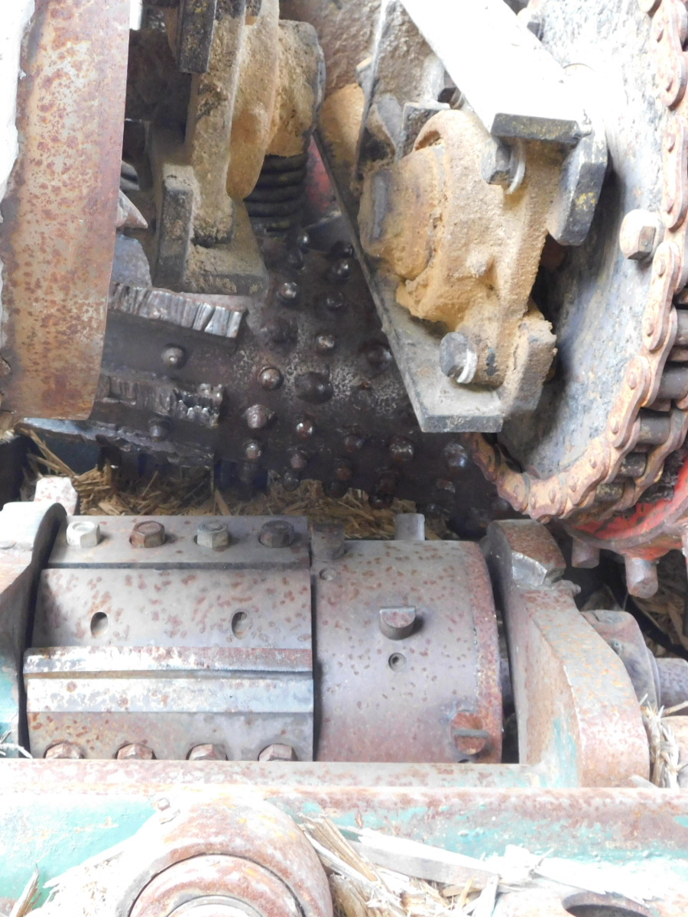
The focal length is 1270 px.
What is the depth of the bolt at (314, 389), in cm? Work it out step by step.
Edge pixels: (295, 388), (333, 388)
Actual size ≈ 3.7 cm
Size in pixels = 333 - 295 = 38 px
Distance = focal length × actual size / size in pixels = 1270 × 3.7 / 38 = 123.7 cm
